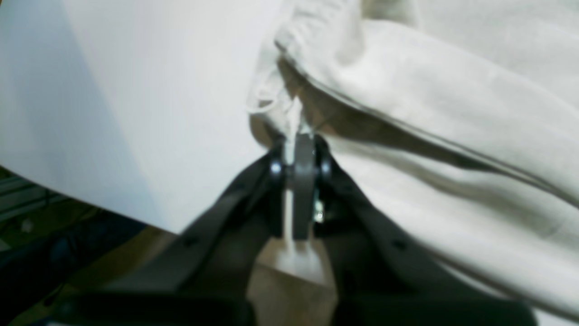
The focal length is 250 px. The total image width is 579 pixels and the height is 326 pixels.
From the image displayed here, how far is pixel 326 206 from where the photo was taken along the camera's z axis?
9.6cm

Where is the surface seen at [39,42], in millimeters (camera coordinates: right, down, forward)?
(-165, -80, 155)

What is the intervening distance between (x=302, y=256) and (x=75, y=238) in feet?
2.38

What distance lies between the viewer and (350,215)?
7.7 cm

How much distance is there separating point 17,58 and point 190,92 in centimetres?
13.9

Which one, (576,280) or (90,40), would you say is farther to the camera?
(90,40)

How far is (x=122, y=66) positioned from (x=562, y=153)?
0.22 m

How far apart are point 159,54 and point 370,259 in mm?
144

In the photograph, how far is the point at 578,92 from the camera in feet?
0.30

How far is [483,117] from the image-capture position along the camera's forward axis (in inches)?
3.98

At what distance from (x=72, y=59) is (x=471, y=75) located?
0.22 m

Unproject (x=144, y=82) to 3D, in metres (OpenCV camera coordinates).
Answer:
(-0.086, -0.047, 0.140)

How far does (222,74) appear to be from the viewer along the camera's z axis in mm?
127

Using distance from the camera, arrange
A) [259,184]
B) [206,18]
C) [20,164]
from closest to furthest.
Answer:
[259,184]
[206,18]
[20,164]

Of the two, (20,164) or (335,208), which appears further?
(20,164)

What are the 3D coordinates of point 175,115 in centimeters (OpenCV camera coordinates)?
(-6.7, -2.8, 13.9)

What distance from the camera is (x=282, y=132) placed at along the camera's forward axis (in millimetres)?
114

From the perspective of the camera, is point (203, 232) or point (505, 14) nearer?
point (203, 232)

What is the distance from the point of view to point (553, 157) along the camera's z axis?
95mm

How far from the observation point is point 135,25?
5.27 inches

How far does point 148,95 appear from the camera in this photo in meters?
0.14

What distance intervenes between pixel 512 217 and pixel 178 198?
17.1 cm

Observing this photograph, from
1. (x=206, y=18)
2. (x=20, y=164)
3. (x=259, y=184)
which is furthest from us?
(x=20, y=164)
